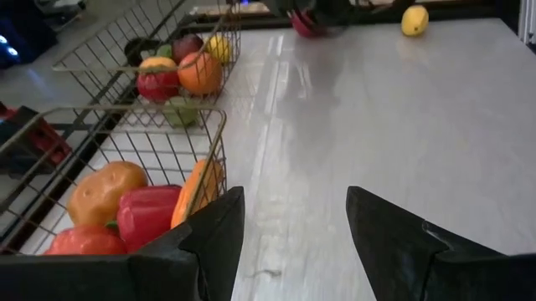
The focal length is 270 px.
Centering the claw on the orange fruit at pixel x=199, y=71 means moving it 128 mm to the left and 30 mm up.
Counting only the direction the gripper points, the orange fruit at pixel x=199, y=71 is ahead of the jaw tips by 368 mm.
